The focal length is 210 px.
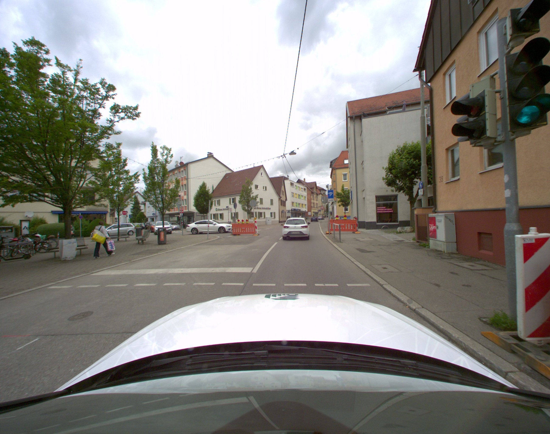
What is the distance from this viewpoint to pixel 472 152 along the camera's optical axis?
6221 millimetres

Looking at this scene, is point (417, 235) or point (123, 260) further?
point (417, 235)

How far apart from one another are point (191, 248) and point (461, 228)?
1126 centimetres

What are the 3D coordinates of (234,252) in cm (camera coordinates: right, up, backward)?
(-188, -156, -877)

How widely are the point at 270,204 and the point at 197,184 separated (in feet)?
46.3

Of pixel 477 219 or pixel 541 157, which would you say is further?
pixel 477 219

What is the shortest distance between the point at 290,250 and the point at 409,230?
9.78 metres

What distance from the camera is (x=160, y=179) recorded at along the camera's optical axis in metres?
15.3

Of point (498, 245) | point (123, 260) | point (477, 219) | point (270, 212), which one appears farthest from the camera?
point (270, 212)

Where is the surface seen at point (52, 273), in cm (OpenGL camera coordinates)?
(-684, -172, -622)

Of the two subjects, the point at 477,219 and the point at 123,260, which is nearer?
the point at 477,219

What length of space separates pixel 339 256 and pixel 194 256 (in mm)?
5640

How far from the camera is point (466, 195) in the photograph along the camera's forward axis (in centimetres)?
654

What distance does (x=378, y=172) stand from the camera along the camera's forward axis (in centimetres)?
1859

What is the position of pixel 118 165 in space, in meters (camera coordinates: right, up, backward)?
(-8.59, 2.67, -10.98)

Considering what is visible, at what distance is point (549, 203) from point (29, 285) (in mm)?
11767

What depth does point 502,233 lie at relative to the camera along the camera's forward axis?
525 cm

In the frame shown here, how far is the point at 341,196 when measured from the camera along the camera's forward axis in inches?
1385

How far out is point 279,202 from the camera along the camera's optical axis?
46.9m

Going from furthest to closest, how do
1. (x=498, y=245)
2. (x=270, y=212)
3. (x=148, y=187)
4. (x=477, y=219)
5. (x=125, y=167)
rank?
(x=270, y=212)
(x=148, y=187)
(x=125, y=167)
(x=477, y=219)
(x=498, y=245)

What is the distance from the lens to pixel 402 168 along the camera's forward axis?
13766 millimetres

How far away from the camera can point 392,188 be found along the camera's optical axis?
59.8 ft

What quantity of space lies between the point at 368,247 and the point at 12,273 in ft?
41.8
